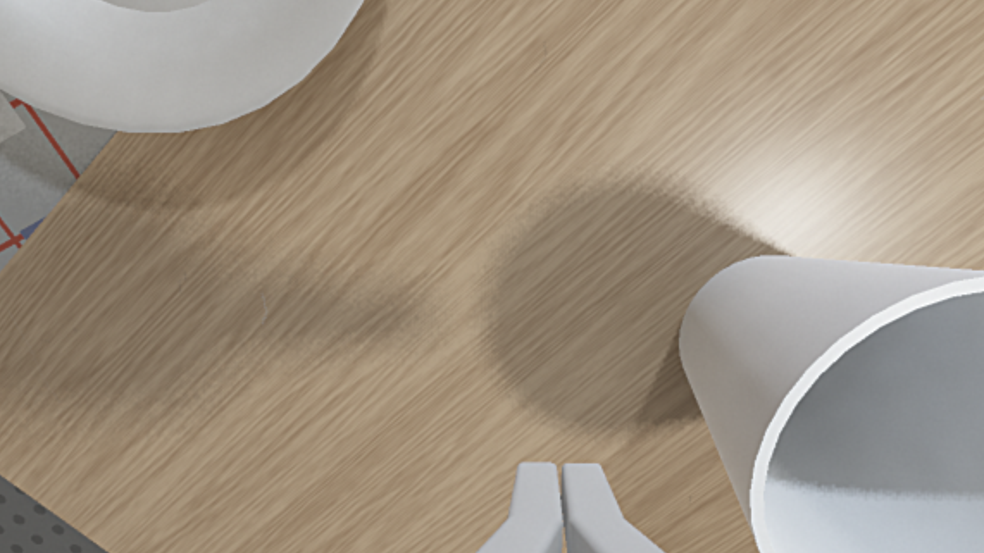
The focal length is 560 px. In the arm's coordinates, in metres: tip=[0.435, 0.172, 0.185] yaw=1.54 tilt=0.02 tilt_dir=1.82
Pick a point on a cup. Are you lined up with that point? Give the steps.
Cup: at (890, 433)
Spot straight below the gripper: (536, 344)
Error right in the image ≈ 0.118 m
Error up in the image ≈ -0.016 m
Image right, in the arm's axes = (cos(yaw), sin(yaw)) = (cos(1.54), sin(1.54)) = (0.031, 1.000)
Image up, in the arm's axes = (-sin(yaw), cos(yaw)) = (-1.000, 0.031)
Move = error right × image right + error up × image up = 0.118 × (0.031, 1.000) + (-0.016) × (-1.000, 0.031) = (0.020, 0.118) m
Target = tip + move = (0.435, 0.172) + (0.020, 0.118) = (0.455, 0.290) m
Length of the move = √(0.020² + 0.118²) = 0.120 m
Lined up (within 0.02 m)? 0.120 ≥ 0.02, so no
